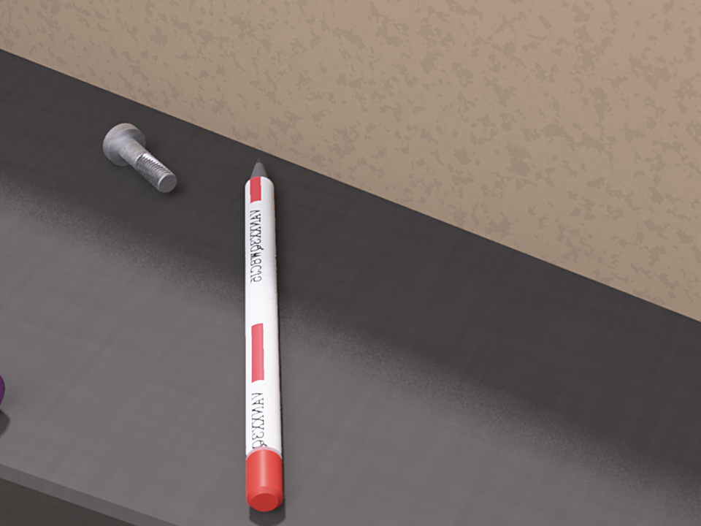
Looking through the camera, the pen seen at [262, 347] is about 33.9 centimeters away.
The distance of the pen seen at [262, 347] from pixel [28, 57] is about 16.0 centimeters.
Seen from the camera, the bolt seen at [134, 153] lies at a depth of 39.9 centimeters.
The additional distance from the camera to pixel [142, 154], beyond pixel [274, 398], is 7.1 centimeters.
In camera coordinates, pixel [302, 222] has a depth of 38.8 centimeters.
The distance from the bolt seen at [134, 153] to pixel [325, 476] is 12.2 centimeters.
The image puts pixel [325, 476] at a depth of 31.8 centimeters.
Pixel [297, 131] and pixel [619, 0] differ in depth, and the closer of them is pixel [619, 0].
